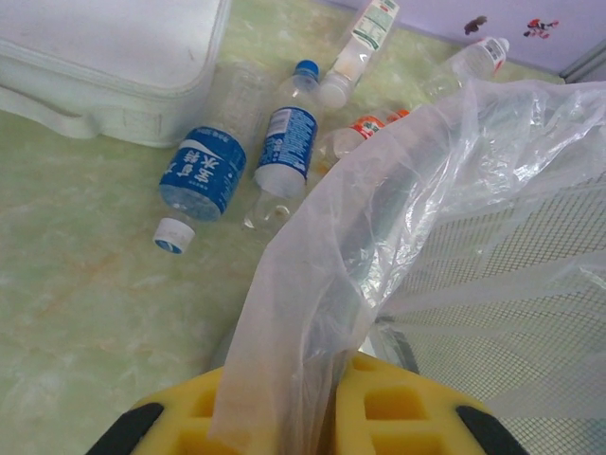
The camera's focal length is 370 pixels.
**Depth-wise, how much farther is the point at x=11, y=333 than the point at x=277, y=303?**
207 millimetres

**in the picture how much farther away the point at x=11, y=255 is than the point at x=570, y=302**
113 millimetres

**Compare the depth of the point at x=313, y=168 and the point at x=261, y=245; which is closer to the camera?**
The point at x=261, y=245

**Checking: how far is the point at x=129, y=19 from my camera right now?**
319 millimetres

